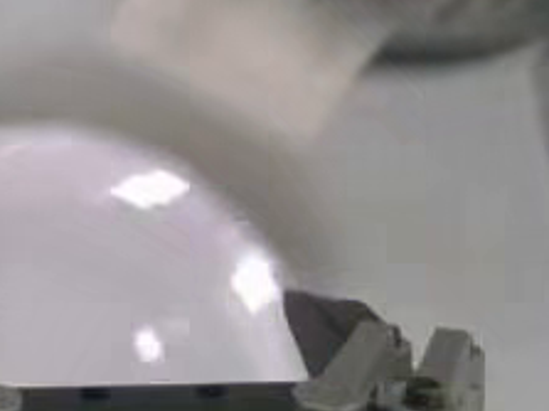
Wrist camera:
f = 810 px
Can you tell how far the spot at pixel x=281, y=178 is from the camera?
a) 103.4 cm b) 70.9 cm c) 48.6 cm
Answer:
c)
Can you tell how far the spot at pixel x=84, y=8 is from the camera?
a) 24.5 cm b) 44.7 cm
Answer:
b)
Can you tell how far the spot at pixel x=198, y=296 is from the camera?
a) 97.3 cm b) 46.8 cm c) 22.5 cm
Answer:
b)
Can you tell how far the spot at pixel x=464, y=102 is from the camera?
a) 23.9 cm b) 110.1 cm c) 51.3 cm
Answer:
c)
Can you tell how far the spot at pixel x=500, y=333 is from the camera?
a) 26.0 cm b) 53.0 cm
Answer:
b)
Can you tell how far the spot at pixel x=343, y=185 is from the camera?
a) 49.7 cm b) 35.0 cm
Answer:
a)
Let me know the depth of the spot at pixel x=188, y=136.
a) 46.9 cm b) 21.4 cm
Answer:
a)
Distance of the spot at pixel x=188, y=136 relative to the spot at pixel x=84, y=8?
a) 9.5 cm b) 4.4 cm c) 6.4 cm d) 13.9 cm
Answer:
a)
